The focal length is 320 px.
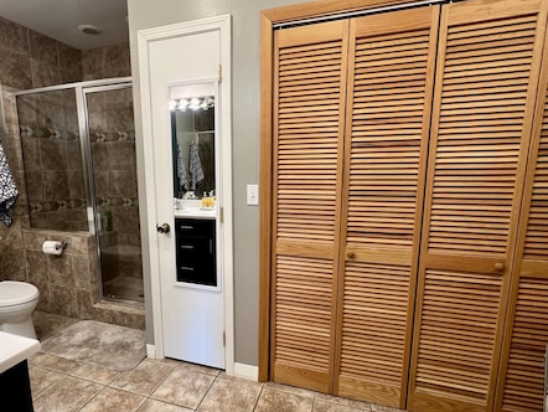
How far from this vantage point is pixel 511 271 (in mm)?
1520

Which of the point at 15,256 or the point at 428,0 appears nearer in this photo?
the point at 428,0

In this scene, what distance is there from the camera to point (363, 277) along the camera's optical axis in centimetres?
166

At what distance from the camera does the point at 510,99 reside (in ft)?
4.80

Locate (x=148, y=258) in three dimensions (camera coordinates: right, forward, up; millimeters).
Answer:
(-808, 1923, -338)

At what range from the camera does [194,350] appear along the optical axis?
6.32ft

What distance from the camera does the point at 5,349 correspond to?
64 centimetres

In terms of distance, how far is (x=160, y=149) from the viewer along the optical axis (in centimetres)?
183

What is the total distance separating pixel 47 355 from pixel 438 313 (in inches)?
94.1

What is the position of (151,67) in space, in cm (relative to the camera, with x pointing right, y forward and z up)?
(-71, 179, 78)

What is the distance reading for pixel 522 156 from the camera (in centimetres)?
146

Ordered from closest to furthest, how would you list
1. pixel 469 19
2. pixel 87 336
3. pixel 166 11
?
pixel 469 19, pixel 166 11, pixel 87 336

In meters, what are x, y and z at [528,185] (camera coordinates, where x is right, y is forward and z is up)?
(1.04, 1.47, 0.08)

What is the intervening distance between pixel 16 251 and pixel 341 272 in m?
2.66

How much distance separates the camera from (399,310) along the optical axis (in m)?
1.64

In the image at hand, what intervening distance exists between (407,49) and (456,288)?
1.11m

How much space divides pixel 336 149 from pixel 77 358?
209cm

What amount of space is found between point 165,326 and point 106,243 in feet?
3.64

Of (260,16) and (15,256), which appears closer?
(260,16)

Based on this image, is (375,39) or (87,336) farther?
(87,336)

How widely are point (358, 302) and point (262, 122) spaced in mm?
1048

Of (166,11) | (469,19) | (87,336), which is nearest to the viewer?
(469,19)

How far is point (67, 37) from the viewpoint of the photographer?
112 inches
